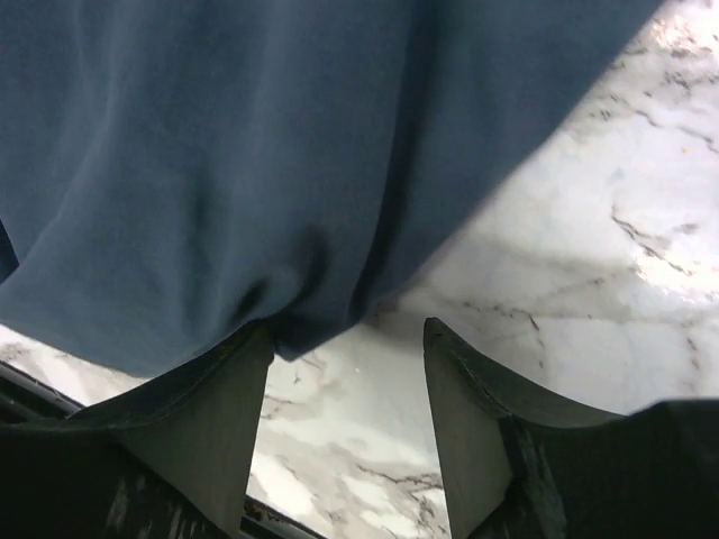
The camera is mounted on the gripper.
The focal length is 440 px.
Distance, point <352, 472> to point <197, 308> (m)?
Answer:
0.112 m
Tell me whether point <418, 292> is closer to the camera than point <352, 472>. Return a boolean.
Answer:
true
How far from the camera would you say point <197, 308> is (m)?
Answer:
0.134 m
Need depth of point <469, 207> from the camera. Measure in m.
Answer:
0.126 m
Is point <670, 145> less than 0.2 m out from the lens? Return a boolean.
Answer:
true
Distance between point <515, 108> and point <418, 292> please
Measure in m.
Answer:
0.066 m
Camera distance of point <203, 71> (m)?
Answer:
0.108 m
